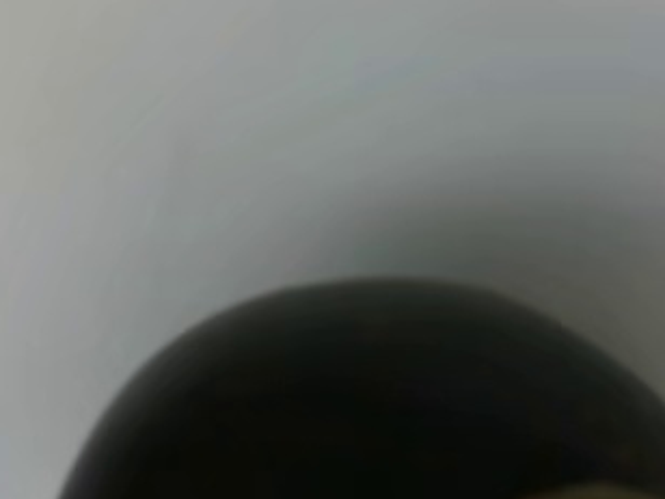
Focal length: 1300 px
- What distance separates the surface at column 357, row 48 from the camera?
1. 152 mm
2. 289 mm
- 1
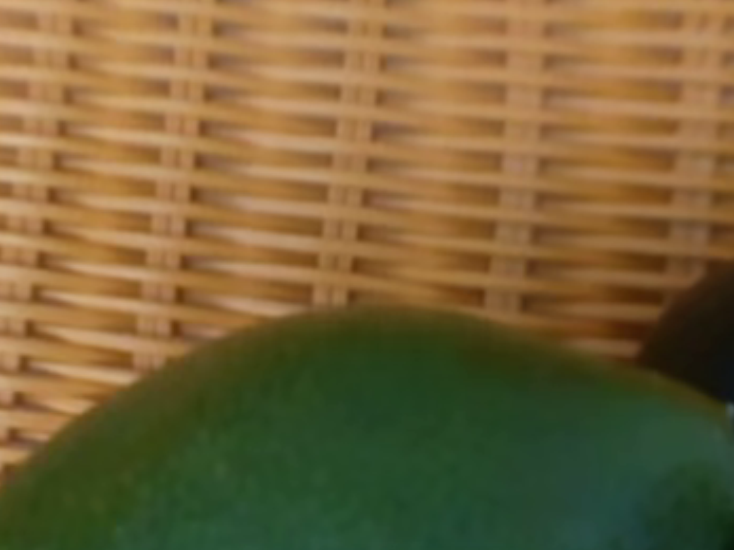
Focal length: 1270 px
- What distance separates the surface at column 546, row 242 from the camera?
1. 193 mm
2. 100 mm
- 1
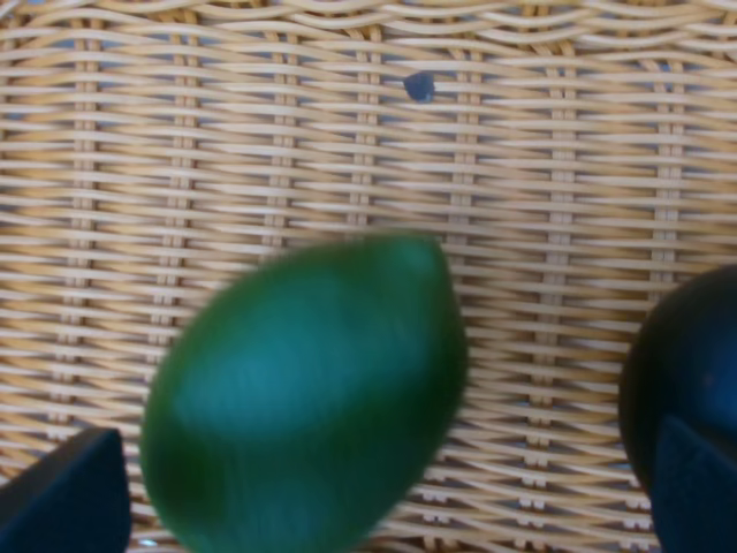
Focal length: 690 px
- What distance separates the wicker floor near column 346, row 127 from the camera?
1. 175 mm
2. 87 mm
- 1
